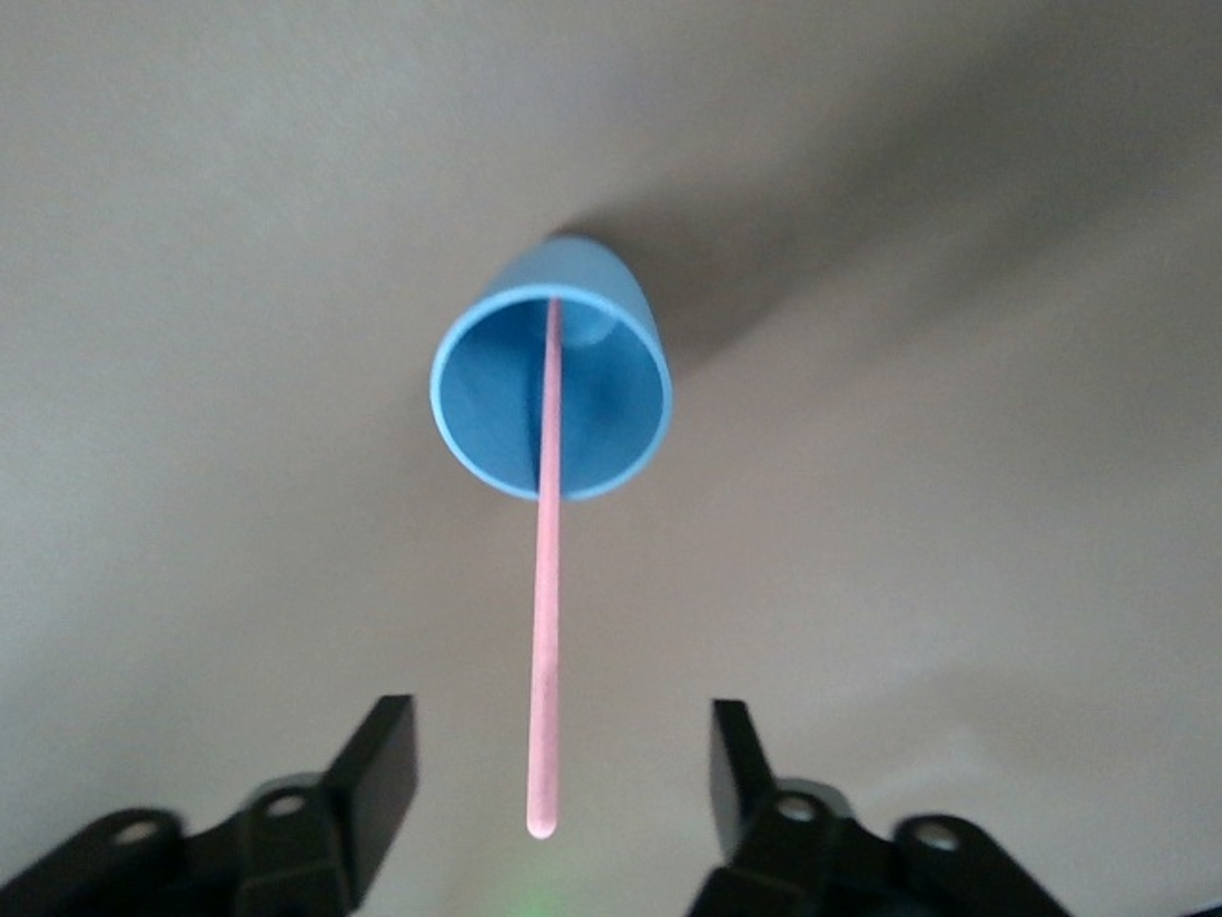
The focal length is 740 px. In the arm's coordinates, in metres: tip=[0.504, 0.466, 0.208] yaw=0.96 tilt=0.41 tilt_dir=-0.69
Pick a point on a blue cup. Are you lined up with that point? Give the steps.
Blue cup: at (485, 390)
Going straight down, the gripper lands at: (594, 435)
Error right in the picture ≈ -0.042 m
Error up in the picture ≈ 0.016 m
Picture right, in the arm's axes = (cos(yaw), sin(yaw)) = (cos(0.96), sin(0.96)) = (0.574, 0.819)
Picture up, in the arm's axes = (-sin(yaw), cos(yaw)) = (-0.819, 0.574)
Move = error right * picture right + error up * picture up = -0.042 * (0.574, 0.819) + 0.016 * (-0.819, 0.574) = (-0.037, -0.025) m
Goal = tip + move = (0.504, 0.466) + (-0.037, -0.025) = (0.467, 0.441) m
Distance to move = sqrt((-0.037)^2 + (-0.025)^2) = 0.045 m
Lined up (within 0.02 m)? 0.045 >= 0.02, so no
